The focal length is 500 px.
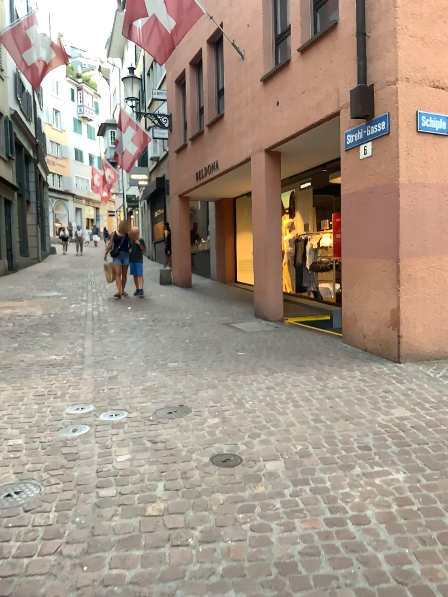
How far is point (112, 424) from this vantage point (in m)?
3.53

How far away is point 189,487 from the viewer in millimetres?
2621

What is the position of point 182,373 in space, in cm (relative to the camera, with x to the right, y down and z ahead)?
(-39, 78, 482)

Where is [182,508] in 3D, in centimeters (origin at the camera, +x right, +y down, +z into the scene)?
(-20, 104, 241)

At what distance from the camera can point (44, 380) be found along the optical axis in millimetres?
4516

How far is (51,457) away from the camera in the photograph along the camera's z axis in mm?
3006

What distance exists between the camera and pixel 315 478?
267 centimetres

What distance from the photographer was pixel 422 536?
6.97ft

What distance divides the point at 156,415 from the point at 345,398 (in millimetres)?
1486

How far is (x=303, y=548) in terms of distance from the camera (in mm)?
2068

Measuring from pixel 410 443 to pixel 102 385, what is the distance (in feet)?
8.53

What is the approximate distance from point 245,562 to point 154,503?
63 cm

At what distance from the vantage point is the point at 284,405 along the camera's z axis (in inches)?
151

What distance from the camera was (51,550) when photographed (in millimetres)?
2113

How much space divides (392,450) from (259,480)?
88 cm

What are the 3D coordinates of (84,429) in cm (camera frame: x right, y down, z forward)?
(-95, 94, 344)
